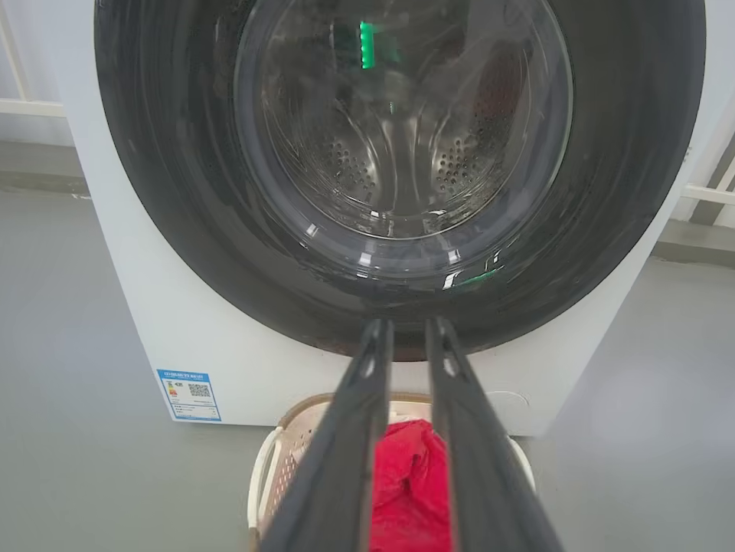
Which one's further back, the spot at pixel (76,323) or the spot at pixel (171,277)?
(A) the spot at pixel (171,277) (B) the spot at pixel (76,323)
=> (B)
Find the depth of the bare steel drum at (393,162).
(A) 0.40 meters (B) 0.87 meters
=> (A)
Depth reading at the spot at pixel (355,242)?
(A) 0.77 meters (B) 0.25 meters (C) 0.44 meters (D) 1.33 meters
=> (C)
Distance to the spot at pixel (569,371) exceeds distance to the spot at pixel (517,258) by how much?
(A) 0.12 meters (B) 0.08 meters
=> (A)
